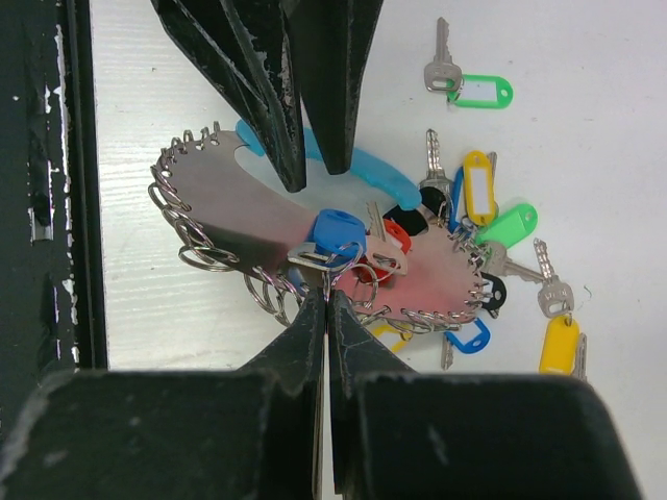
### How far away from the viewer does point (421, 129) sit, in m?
around 0.263 metres

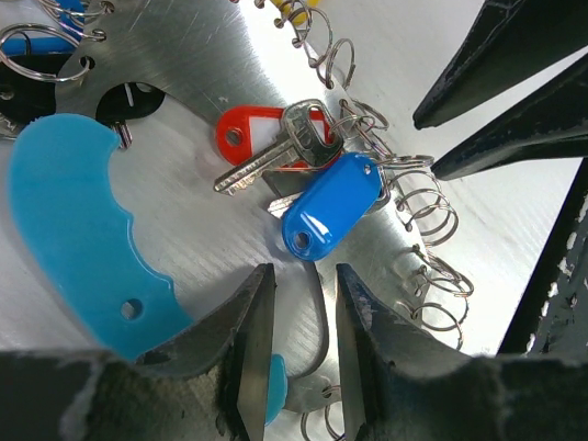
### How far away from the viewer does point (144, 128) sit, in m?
around 0.142 metres

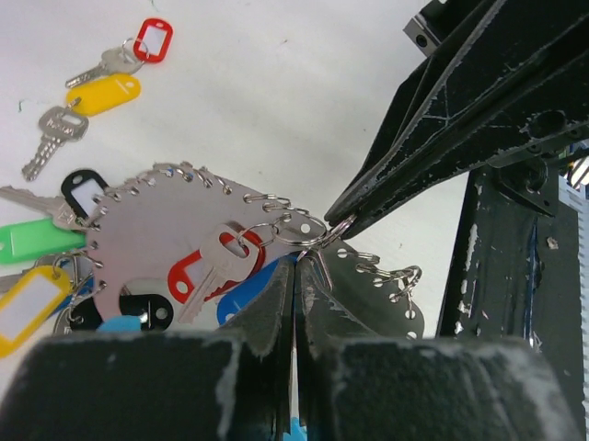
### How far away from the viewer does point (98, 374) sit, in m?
around 0.031 metres

